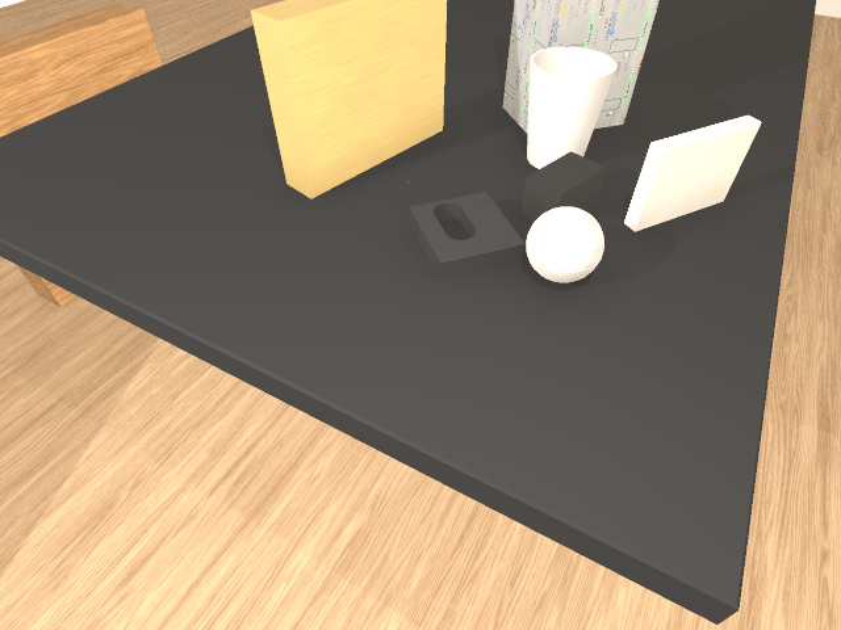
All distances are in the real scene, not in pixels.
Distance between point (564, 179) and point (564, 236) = 3.7 inches
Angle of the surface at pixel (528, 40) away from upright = 0°
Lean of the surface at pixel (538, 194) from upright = 0°
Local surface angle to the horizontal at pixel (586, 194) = 90°
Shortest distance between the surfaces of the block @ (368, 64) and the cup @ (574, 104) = 3.5 inches
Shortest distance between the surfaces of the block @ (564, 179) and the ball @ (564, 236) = 0.9 inches
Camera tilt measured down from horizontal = 46°
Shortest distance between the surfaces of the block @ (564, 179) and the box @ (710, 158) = 1.3 inches
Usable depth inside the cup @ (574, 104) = 3.6 inches
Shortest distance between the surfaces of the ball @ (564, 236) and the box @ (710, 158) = 2.5 inches
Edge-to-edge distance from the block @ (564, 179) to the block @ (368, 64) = 6.1 inches
